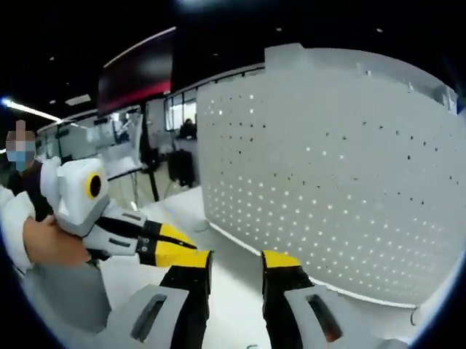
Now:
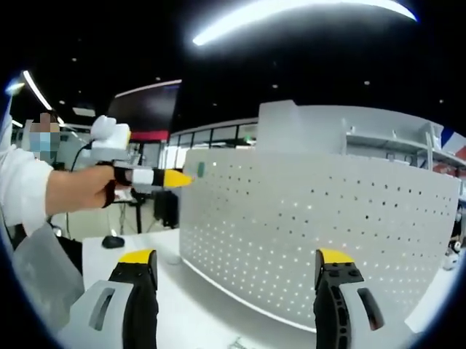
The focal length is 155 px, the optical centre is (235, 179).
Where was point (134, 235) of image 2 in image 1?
[151, 205]
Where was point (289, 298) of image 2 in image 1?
[344, 262]
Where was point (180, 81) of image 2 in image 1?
[175, 28]
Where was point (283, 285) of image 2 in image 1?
[339, 247]
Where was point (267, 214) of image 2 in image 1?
[324, 157]
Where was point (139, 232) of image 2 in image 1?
[156, 199]
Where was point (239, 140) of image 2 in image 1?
hidden
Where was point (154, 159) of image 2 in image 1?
[161, 121]
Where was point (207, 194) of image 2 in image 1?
[233, 138]
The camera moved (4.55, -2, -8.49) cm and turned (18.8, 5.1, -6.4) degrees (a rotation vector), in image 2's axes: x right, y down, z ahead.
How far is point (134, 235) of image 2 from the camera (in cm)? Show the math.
In image 1: (151, 205)
Lens distortion: too large to triangulate
Depth by eye: about 53.2 cm
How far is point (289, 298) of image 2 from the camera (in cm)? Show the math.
In image 1: (344, 262)
Lens distortion: too large to triangulate
Depth by eye: about 23.2 cm
